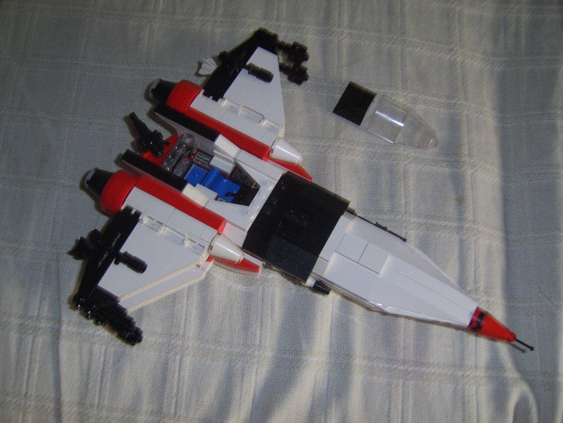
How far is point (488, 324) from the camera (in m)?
0.389
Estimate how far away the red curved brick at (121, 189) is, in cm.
42.0
